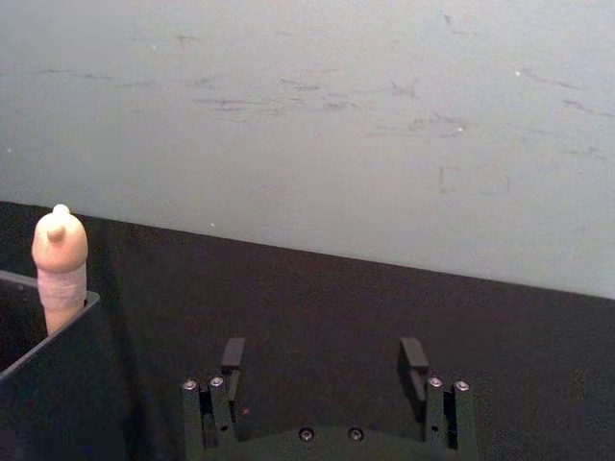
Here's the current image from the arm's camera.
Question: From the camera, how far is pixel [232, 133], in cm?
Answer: The camera is 41.0 centimetres from pixel [232, 133].

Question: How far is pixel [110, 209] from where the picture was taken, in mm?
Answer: Roughly 496 millimetres.

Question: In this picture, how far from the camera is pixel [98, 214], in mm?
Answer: Roughly 504 millimetres from the viewpoint.

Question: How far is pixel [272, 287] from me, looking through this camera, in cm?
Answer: Pixel [272, 287] sits about 37.4 centimetres away.

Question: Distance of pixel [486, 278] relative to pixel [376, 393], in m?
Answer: About 0.213 metres apart.

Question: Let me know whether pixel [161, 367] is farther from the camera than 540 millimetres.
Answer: No

